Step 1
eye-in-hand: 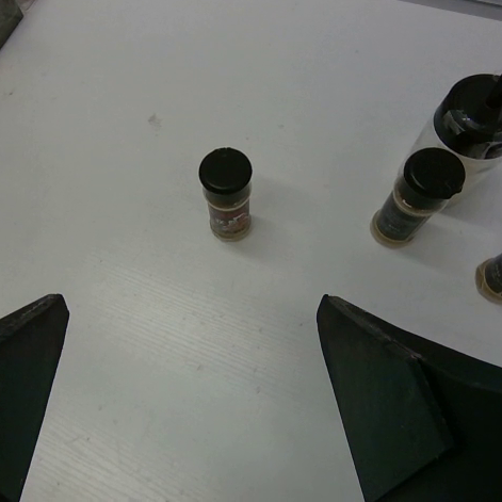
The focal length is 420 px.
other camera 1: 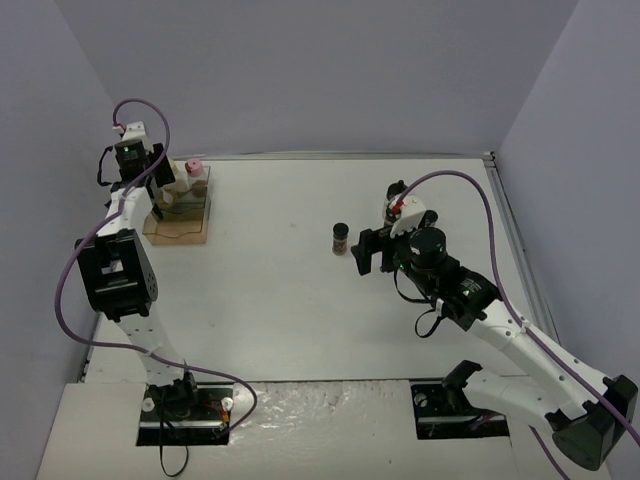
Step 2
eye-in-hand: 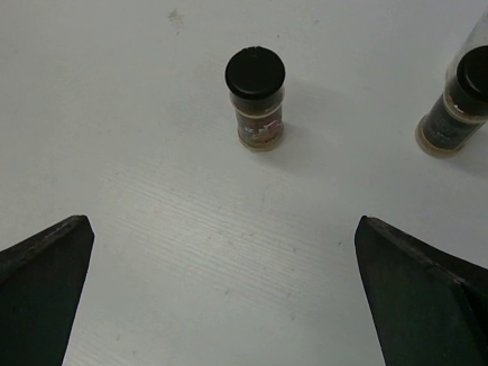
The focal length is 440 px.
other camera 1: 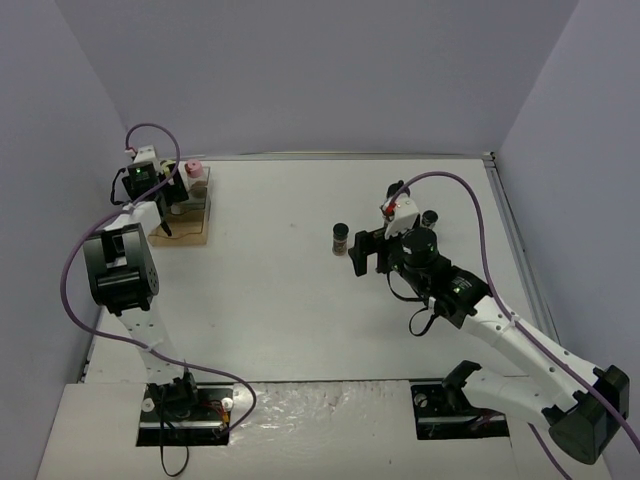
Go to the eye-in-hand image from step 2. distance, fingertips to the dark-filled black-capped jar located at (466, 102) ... 21.9 centimetres
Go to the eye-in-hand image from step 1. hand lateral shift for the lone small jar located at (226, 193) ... 2.7 centimetres to the right
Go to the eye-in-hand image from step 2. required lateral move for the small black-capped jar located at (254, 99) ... right
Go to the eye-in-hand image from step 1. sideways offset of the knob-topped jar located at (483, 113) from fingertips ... 21.0 centimetres to the right
